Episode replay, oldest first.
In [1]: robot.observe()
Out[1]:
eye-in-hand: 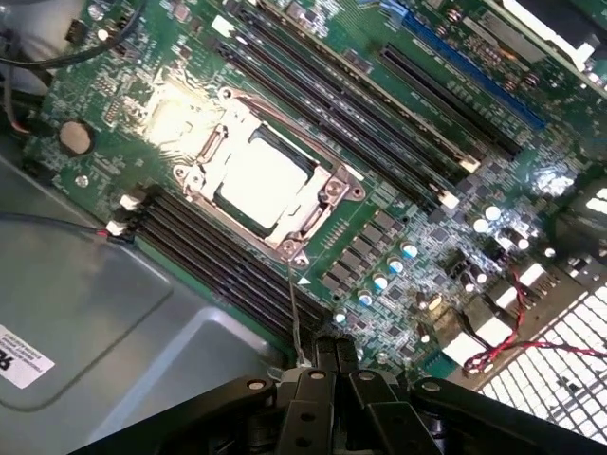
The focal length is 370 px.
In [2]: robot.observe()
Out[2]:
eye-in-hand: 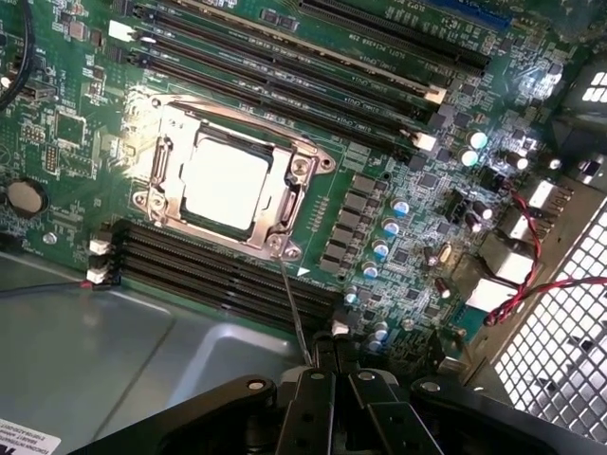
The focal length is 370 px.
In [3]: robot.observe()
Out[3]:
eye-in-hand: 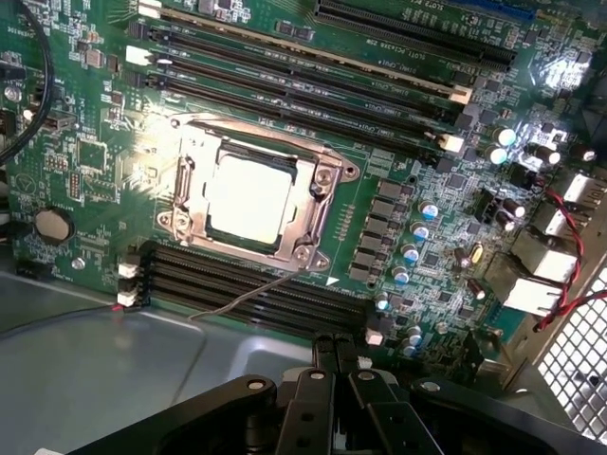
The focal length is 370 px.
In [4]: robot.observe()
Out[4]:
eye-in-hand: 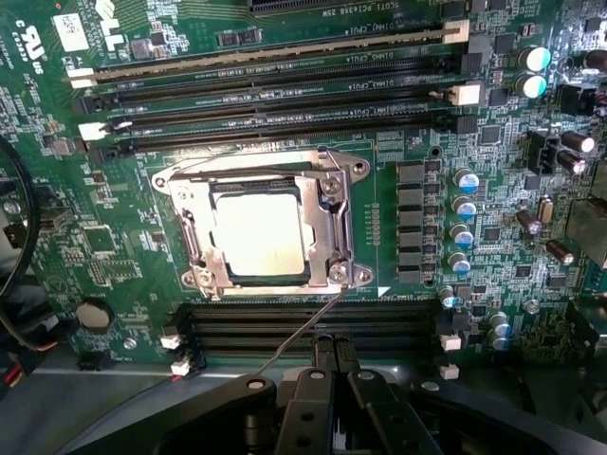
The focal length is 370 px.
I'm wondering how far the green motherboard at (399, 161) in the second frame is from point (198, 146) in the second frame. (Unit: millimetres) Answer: 105
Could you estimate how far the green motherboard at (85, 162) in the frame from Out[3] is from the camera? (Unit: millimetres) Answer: 209
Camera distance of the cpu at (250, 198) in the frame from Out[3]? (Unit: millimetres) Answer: 199
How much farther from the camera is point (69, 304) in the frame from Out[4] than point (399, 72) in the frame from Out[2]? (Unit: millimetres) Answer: 48
